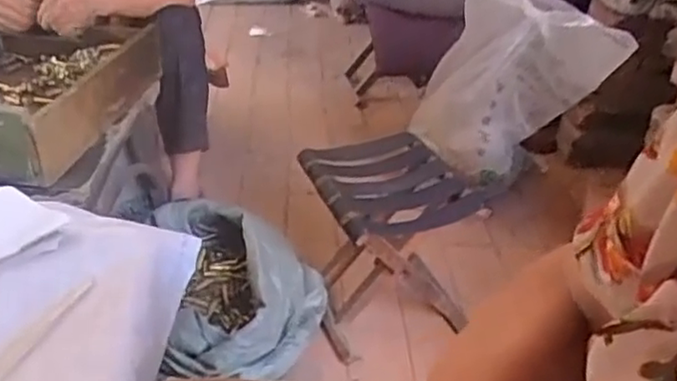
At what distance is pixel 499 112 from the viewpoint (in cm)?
145.9

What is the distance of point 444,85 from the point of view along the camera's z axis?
159.9cm

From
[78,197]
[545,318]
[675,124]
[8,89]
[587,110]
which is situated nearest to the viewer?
[675,124]

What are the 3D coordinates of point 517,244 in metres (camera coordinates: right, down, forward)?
(0.395, 0.121, 1.551)

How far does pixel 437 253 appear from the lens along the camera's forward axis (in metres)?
1.48

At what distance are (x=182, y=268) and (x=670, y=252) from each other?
0.41 meters

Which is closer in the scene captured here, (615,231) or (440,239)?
(615,231)

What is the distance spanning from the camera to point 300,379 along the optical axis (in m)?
1.18

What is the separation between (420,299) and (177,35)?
684 millimetres

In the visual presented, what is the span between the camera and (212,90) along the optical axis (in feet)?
6.37

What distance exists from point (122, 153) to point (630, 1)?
1166mm

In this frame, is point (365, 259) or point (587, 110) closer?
point (365, 259)

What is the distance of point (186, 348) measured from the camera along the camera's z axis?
1089mm

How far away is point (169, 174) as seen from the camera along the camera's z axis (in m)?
1.50

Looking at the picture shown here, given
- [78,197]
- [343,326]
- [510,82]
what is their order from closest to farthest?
[78,197]
[343,326]
[510,82]

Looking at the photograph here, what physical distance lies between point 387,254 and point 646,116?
2.749 ft

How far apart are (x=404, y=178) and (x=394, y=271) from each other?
173 mm

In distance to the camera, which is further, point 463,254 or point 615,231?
point 463,254

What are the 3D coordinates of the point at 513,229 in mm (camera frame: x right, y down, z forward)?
(390, 88, 1567)

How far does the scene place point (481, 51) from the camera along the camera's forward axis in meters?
1.50

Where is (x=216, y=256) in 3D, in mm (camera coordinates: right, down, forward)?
(-234, 127, 1258)

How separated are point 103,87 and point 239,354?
487 mm

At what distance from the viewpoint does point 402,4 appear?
193.8 cm
